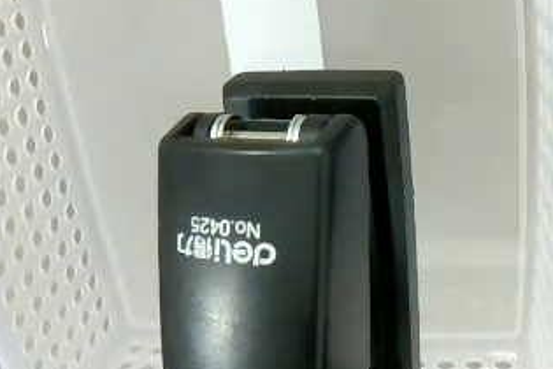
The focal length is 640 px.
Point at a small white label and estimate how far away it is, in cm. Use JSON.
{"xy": [269, 27], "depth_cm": 22.6}
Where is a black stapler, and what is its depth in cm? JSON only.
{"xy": [251, 350], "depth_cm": 9.1}
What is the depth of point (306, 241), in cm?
8.7
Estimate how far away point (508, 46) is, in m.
0.20
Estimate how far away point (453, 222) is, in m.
0.23
